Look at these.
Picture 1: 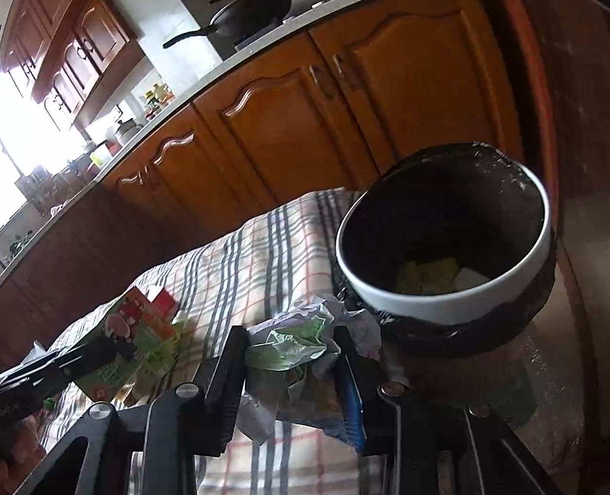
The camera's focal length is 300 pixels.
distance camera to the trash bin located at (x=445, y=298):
6.8 inches
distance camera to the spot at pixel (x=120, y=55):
41.6 inches
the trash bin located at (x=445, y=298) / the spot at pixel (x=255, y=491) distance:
7.1 inches
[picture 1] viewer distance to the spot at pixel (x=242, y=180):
40.8 inches
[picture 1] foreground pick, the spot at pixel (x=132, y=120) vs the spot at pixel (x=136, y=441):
the spot at pixel (x=136, y=441)
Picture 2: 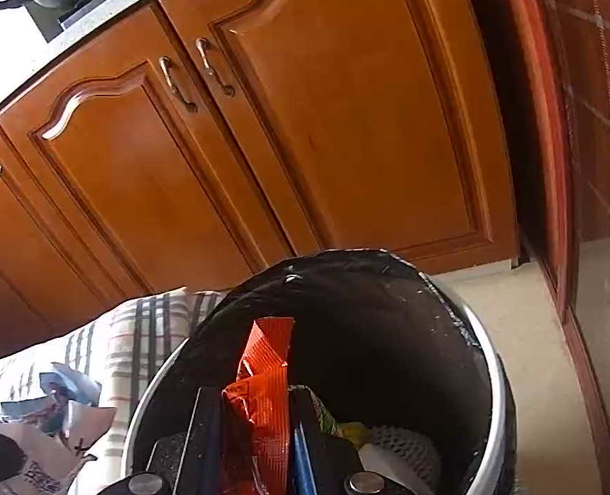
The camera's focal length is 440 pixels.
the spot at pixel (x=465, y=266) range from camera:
34.1 inches
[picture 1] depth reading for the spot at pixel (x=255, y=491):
5.9 inches
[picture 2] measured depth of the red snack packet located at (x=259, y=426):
4.0 inches
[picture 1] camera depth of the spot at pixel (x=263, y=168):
38.4 inches
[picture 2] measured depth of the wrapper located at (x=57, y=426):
5.7 inches
